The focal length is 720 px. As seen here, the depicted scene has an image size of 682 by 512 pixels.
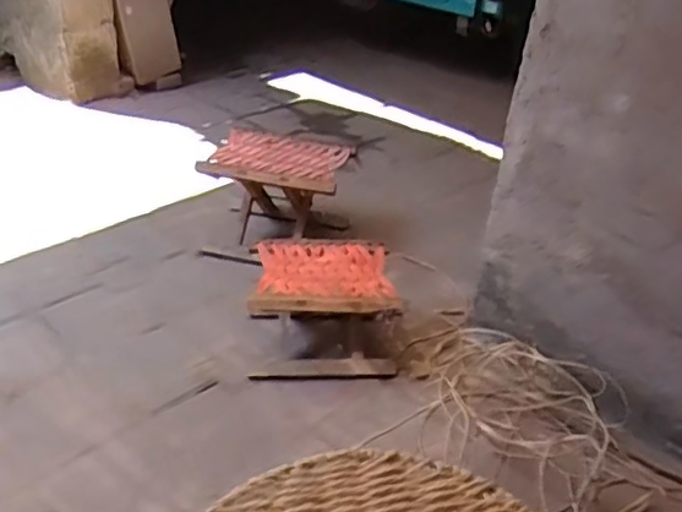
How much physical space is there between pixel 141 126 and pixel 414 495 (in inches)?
87.75

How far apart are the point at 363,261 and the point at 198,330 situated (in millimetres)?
386

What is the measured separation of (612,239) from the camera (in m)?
1.252

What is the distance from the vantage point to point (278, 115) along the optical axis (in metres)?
2.802

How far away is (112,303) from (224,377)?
0.861 feet

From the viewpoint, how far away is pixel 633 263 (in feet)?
4.070

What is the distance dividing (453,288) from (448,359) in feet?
0.840

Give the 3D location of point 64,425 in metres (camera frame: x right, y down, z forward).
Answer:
(-0.492, 0.302, 1.278)

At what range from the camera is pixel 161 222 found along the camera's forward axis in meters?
1.910

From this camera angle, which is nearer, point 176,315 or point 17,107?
point 176,315

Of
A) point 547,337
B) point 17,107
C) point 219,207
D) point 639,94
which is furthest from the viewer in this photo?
point 17,107

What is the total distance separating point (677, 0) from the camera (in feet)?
3.379

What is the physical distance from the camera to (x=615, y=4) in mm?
1085

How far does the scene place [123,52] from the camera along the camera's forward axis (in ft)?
8.662

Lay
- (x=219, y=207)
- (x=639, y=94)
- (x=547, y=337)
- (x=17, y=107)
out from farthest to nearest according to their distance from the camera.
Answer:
(x=17, y=107)
(x=219, y=207)
(x=547, y=337)
(x=639, y=94)

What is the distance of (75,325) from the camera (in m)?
1.372

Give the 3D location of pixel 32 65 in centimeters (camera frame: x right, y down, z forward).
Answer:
(-113.6, -70.1, 264.5)

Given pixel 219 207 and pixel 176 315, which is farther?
pixel 219 207

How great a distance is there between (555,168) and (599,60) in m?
0.209

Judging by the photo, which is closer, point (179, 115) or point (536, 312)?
point (536, 312)

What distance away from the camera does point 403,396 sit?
139.4cm

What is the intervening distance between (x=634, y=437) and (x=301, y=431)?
2.006ft

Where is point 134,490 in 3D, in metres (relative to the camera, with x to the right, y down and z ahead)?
(-0.326, 0.369, 1.131)
